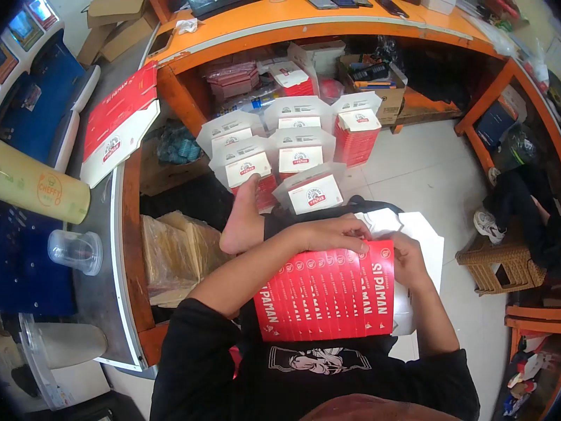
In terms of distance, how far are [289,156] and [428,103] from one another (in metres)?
1.031

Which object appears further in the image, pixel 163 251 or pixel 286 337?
pixel 163 251

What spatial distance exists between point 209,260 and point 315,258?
41.0 cm

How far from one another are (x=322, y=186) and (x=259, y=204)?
1.448ft

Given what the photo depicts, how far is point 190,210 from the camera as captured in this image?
1142 mm

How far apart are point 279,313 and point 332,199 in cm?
47.3

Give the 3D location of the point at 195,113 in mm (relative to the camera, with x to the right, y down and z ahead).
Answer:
(-314, -355, 700)

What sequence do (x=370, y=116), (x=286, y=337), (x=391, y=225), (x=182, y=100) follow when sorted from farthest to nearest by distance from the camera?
(x=370, y=116)
(x=182, y=100)
(x=391, y=225)
(x=286, y=337)

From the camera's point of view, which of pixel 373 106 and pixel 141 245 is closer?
pixel 141 245

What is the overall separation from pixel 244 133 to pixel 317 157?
0.319 meters

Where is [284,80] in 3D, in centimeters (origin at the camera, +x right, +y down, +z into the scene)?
(1.4, -50.7, 74.2)

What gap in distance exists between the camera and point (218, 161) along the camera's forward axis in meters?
0.827

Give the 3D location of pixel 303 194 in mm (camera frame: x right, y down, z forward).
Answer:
(81, -57, 774)

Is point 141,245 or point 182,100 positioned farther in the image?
point 182,100

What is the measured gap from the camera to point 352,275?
0.344m

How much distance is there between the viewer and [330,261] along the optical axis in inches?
14.39

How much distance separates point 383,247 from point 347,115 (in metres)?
0.708

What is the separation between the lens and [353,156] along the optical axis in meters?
1.021

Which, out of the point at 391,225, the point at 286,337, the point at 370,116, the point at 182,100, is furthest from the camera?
the point at 370,116

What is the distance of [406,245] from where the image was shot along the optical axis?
34.2 centimetres

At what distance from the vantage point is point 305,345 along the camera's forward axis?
1.156ft

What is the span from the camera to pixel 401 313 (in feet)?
1.277

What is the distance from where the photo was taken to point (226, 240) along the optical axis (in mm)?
549
